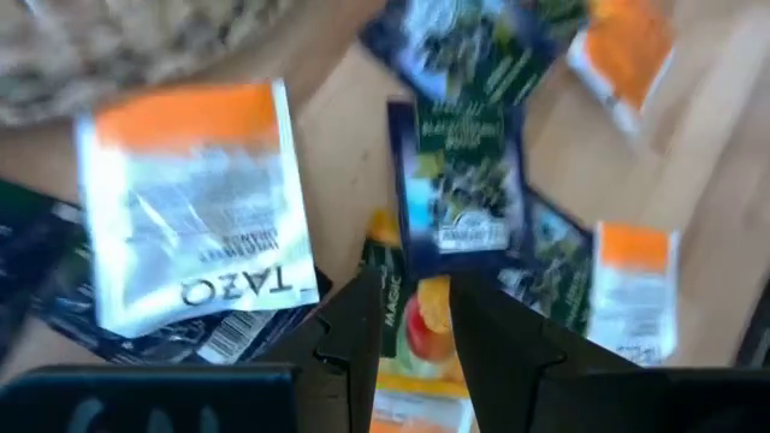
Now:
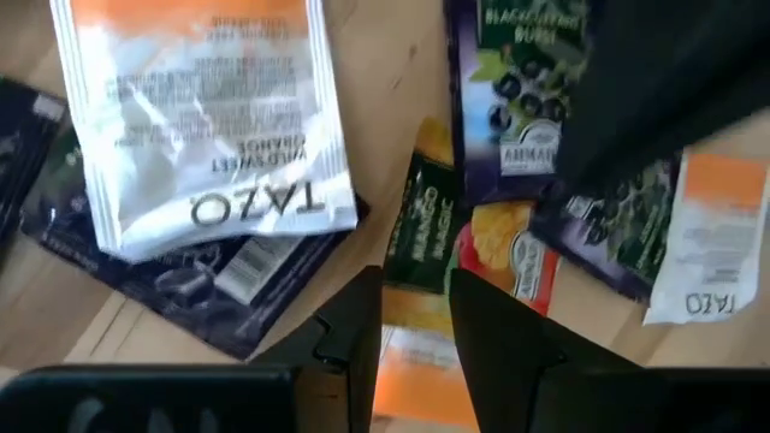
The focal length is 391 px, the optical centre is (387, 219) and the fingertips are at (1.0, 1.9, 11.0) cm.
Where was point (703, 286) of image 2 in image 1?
[629, 340]
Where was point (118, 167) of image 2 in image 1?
[124, 260]
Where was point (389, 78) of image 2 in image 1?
[346, 178]
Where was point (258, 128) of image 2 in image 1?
[239, 225]
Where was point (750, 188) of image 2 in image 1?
[656, 252]
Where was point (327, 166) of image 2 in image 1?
[295, 253]
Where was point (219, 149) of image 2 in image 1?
[207, 243]
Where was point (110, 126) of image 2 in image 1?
[120, 228]
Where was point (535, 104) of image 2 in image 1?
[465, 195]
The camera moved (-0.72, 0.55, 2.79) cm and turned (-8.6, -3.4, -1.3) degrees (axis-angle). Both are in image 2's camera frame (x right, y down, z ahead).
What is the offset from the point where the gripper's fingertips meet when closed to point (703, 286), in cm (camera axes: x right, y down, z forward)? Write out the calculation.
Match in image 1: (629, 340)
Lens distortion: small
Corrected for the turn = (629, 340) rotated by (8.6, 3.4, 1.3) degrees = (651, 287)
Disparity in x = 651 - 703 = -52 px
Pixels from centre = 651 - 387 = 264 px
Depth = (focal length × move right - pixels from centre × move ahead) / disparity = (391 × (-0.72) - 264 × 2.79) / (-52) = (-281.52 - 736.56) / (-52) = -1018.08 / (-52) = 19.6 cm
Right of the camera ≈ 16.0 cm
Down from the camera ≈ 3.4 cm
From the fingertips = (right, down, depth) - fingertips = (16.0, 3.4, 19.6) - (1.0, 1.9, 11.0) = (15.0, 1.5, 8.6) cm
Between the fingers? no
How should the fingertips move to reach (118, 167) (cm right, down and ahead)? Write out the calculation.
Match in image 1: (124, 260)
Lens distortion: small
Corrected for the turn = (124, 260) rotated by (8.6, 3.4, 1.3) degrees = (157, 195)
Disparity in x = 157 - 118 = 39 px
Pixels from centre = 157 - 387 = -230 px
Depth = (focal length × move right - pixels from centre × move ahead) / disparity = (391 × (-0.72) - (-230) × 2.79) / 39 = (-281.52 - (-641.7)) / 39 = 360.18 / 39 = 9.2 cm
Right of the camera = (x - centre x) × depth / focal length = (118 - 387) × 9.2 / 391 = -6.3 cm
Down from the camera = (y - centre y) × depth / focal length = (167 - 219) × 9.2 / 391 = -1.2 cm
From the fingertips = (right, down, depth) - fingertips = (-6.3, -1.2, 9.2) - (1.0, 1.9, 11.0) = (-7.3, -3.1, -1.8) cm
Between the fingers? no
